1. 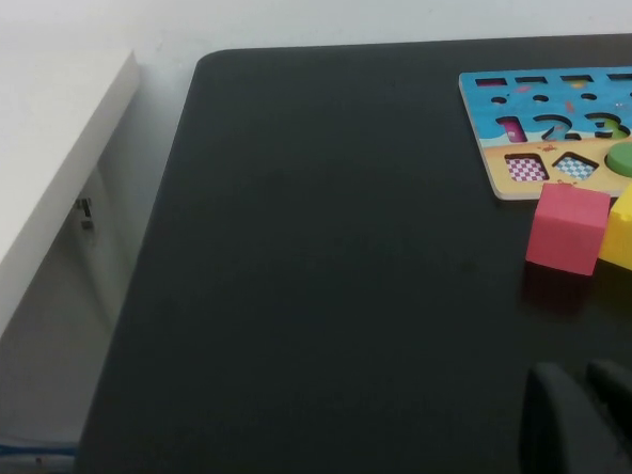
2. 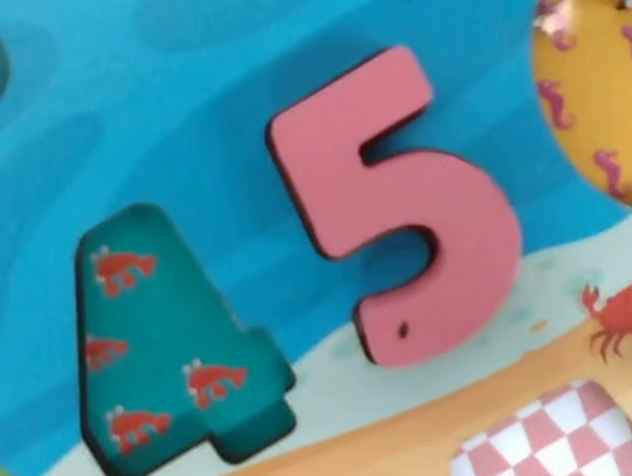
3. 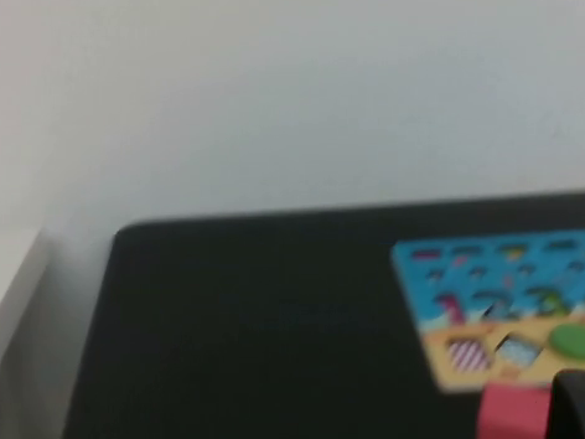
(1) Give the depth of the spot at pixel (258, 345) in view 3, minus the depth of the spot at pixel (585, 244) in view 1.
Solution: 0.161 m
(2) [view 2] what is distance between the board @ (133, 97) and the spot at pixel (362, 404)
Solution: 0.051 m
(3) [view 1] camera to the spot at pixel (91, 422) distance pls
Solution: 0.320 m
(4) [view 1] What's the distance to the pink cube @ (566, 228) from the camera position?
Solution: 0.380 m
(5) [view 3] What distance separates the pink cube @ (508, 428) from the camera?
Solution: 0.413 m
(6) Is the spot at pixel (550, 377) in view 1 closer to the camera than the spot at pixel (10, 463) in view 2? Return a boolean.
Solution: true
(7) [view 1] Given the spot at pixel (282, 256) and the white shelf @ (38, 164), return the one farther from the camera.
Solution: the white shelf @ (38, 164)
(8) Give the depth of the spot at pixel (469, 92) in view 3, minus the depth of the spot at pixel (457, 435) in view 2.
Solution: 0.548 m
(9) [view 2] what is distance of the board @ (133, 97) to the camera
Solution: 0.132 m
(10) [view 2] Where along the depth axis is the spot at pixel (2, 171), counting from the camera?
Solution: 0.133 m
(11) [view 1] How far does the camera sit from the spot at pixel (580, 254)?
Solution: 0.386 m
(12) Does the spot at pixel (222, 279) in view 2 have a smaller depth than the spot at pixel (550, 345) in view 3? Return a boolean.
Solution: true
